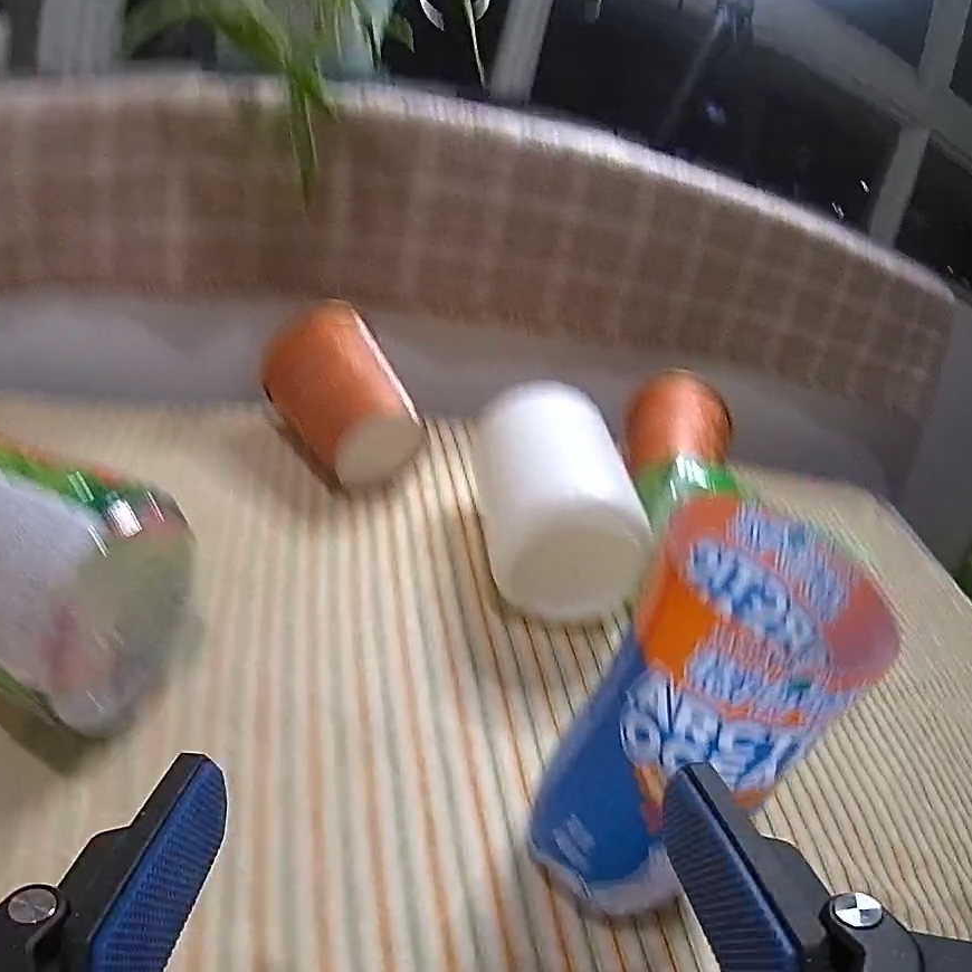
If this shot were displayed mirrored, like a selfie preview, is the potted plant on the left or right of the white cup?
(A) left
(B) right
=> (B)
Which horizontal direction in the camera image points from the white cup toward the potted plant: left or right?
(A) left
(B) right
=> (A)
